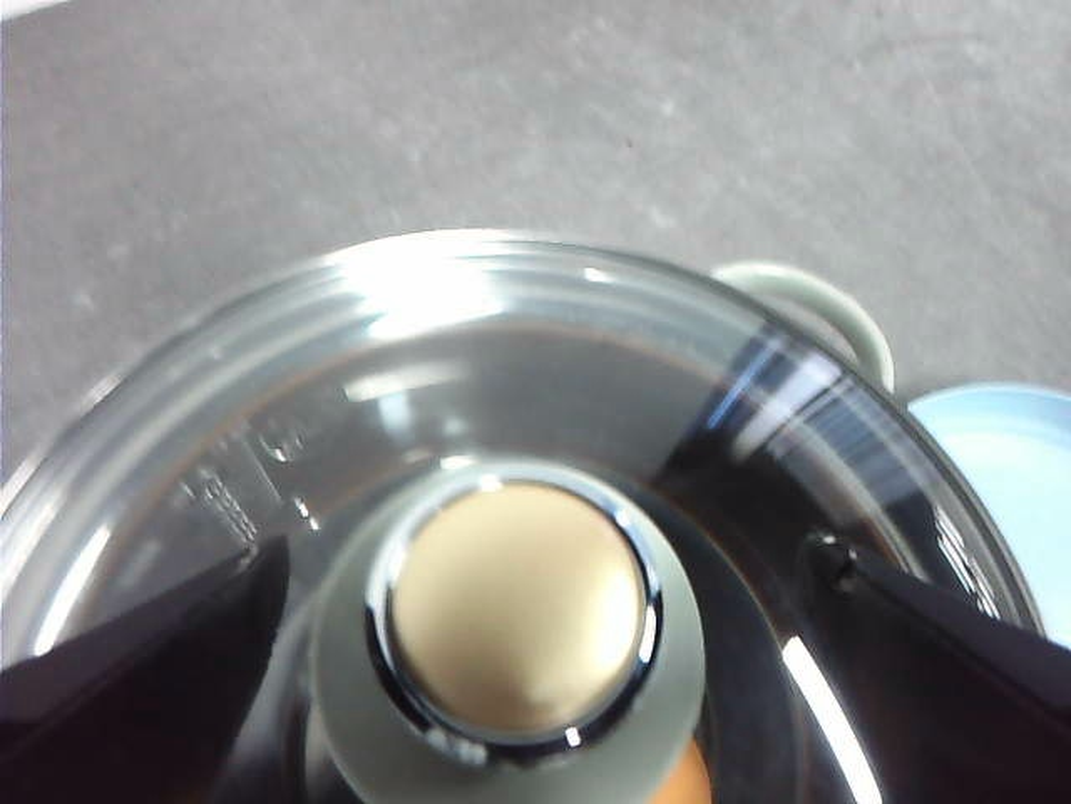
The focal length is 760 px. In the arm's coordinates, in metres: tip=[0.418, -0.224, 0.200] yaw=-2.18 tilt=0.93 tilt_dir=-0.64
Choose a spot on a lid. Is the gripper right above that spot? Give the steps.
Lid: pixel (210, 585)
Spot straight below the gripper: (547, 556)
Offset right in the image ~ -0.049 m
Offset up in the image ~ -0.012 m
Image right, in the arm's axes = (cos(yaw), sin(yaw)) = (cos(-2.18), sin(-2.18)) = (-0.572, -0.820)
Image up, in the arm's axes = (-sin(yaw), cos(yaw)) = (0.820, -0.572)
Move = offset right * image right + offset up * image up = -0.049 * (-0.572, -0.820) + (-0.012) * (0.820, -0.572) = (0.018, 0.047) m
Goal = tip + move = (0.418, -0.224) + (0.018, 0.047) = (0.436, -0.177) m
Length of the move = sqrt(0.018**2 + 0.047**2) = 0.050 m
Lined up (within 0.02 m)? 0.050 >= 0.02, so no
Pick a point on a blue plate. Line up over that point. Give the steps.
Blue plate: pixel (1006, 434)
Spot straight below the gripper: (547, 556)
Offset right in the image ~ 0.218 m
Offset up in the image ~ 0.129 m
Image right, in the arm's axes = (cos(yaw), sin(yaw)) = (cos(-2.18), sin(-2.18)) = (-0.572, -0.820)
Image up, in the arm's axes = (-sin(yaw), cos(yaw)) = (0.820, -0.572)
Move = offset right * image right + offset up * image up = 0.218 * (-0.572, -0.820) + 0.129 * (0.820, -0.572) = (-0.019, -0.253) m
Goal = tip + move = (0.418, -0.224) + (-0.019, -0.253) = (0.399, -0.477) m
Length of the move = sqrt((-0.019)**2 + (-0.253)**2) = 0.254 m
Already lined up (within 0.02 m)? 0.254 >= 0.02, so no
